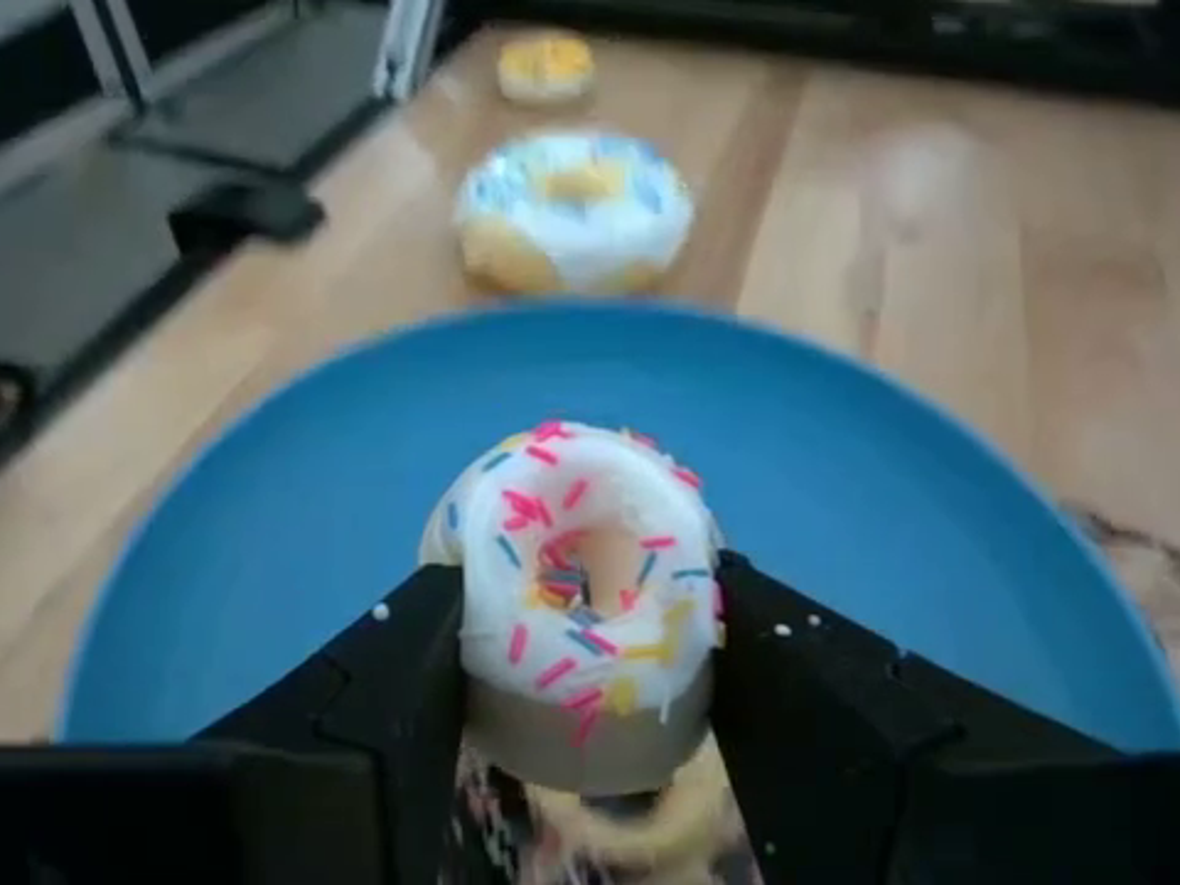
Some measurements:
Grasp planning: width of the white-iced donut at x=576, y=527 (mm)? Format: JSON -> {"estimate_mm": 29}
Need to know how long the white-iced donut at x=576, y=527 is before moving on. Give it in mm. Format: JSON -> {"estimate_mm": 46}
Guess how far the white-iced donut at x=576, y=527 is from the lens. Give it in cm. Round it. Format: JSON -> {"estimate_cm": 10}
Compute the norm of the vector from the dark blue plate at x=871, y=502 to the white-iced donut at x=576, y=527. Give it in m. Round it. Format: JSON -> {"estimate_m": 0.11}
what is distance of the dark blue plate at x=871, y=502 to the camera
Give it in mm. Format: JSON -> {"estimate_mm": 184}
